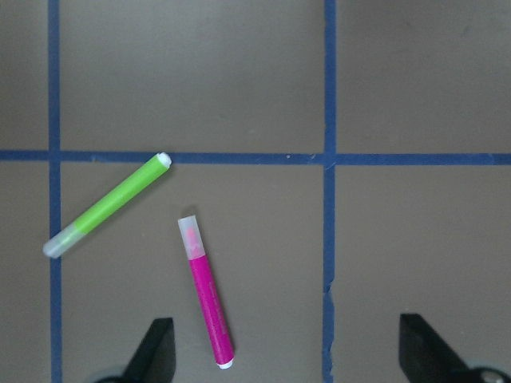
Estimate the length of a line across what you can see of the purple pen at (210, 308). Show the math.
Physical size ~ 13.3 cm
Edges: (186, 217), (227, 368)
Size in the image = sqrt((227 - 186)**2 + (368 - 217)**2) = 156 px
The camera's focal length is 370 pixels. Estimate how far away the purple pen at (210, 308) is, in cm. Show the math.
Depth = focal length * physical size / size in the image = 370 * 13.3 / 156 = 31.5 cm
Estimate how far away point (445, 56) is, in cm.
31.1
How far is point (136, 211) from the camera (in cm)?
32.3
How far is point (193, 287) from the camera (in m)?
0.322
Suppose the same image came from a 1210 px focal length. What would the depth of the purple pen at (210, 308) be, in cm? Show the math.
Depth = focal length * physical size / size in the image = 1210 * 13.3 / 156 = 103.2 cm
